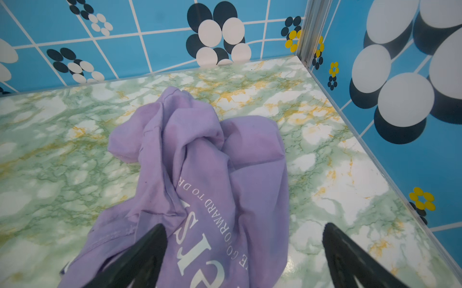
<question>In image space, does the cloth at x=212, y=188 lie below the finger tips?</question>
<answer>No.</answer>
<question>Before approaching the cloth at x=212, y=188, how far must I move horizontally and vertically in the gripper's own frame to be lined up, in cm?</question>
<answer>The gripper should go 3.5 cm left and 4.8 cm down.</answer>
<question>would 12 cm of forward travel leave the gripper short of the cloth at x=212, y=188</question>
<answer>no</answer>
